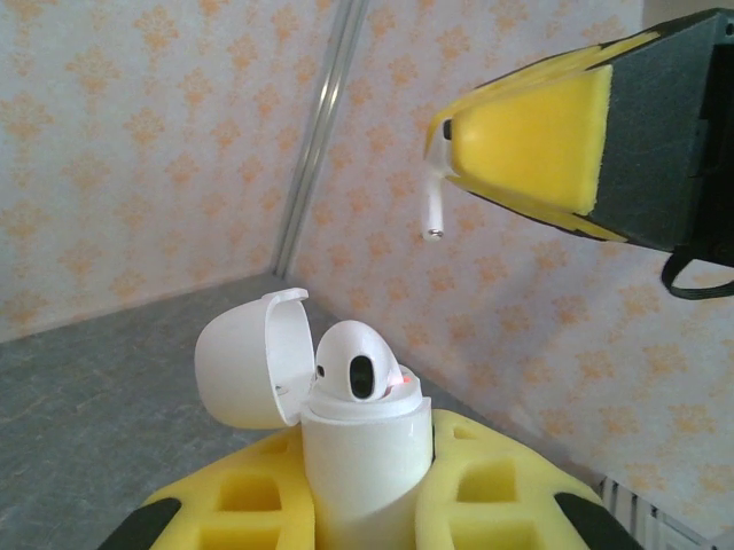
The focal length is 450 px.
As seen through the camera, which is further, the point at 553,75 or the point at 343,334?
the point at 553,75

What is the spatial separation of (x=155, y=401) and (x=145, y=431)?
0.049 meters

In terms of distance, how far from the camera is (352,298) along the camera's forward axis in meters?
0.933

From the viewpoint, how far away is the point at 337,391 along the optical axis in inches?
2.58

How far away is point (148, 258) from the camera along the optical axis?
28.28 inches

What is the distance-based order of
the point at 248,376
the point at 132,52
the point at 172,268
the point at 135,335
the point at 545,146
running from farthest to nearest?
the point at 172,268 > the point at 135,335 > the point at 132,52 > the point at 545,146 > the point at 248,376

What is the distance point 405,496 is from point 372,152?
824 millimetres

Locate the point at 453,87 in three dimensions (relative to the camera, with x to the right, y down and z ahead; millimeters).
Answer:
(152, -311, 741)

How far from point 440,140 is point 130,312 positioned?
706 millimetres

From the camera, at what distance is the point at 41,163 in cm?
52.8

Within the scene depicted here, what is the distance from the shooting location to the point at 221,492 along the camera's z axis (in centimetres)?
6.6

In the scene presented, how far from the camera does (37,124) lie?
0.505m

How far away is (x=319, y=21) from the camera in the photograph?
765 mm

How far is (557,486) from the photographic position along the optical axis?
0.063 m

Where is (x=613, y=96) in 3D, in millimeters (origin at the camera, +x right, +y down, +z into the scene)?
(59, -42, 105)

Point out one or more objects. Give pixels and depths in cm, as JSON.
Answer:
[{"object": "lid", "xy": [246, 356], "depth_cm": 6.4}, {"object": "case", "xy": [366, 452], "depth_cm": 6.2}]

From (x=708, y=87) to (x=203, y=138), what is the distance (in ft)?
2.265

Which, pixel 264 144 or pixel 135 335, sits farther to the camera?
pixel 264 144
